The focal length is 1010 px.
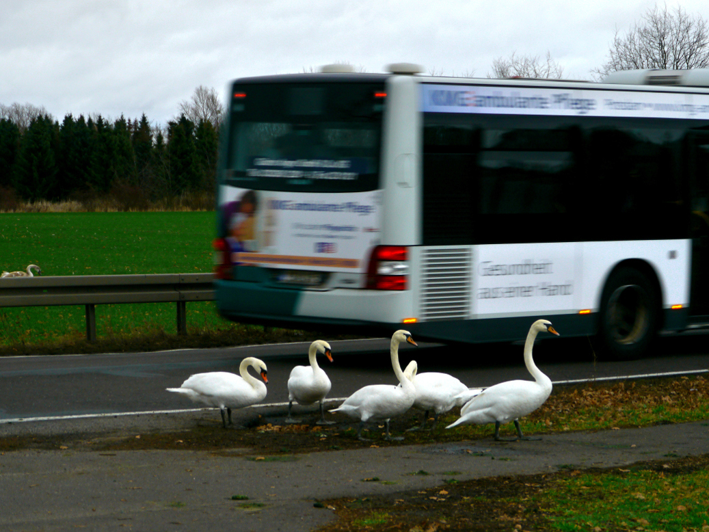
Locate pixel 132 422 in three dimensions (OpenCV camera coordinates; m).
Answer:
(-1.89, 1.33, 8.61)

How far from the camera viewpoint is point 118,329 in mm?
15708

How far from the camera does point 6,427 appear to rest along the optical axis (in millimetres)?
8338

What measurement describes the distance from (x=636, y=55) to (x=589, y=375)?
53.3 m

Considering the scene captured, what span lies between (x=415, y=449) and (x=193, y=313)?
13.6 meters

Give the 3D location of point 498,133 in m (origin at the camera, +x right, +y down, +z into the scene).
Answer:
(1.64, -1.51, 11.53)

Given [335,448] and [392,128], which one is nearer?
[335,448]

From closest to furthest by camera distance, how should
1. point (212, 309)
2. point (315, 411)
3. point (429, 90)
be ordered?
point (315, 411), point (429, 90), point (212, 309)

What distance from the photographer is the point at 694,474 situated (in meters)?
6.51

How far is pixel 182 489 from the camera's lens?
620 cm

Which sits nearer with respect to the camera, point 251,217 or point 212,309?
point 251,217

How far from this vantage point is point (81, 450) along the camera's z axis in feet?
24.5

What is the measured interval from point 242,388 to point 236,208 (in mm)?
3909

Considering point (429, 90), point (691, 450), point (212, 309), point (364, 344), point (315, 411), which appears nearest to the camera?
point (691, 450)

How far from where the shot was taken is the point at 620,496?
5.94m

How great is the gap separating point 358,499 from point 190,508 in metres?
0.98

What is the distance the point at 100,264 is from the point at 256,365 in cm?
2781

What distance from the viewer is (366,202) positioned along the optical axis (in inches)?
429

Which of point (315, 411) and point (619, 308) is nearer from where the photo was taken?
point (315, 411)

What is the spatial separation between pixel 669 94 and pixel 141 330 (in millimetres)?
8191

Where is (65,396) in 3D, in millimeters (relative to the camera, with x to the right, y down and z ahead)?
(-2824, 1272, 9877)

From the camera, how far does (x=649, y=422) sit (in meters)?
8.53

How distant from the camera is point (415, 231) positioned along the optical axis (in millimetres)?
10818
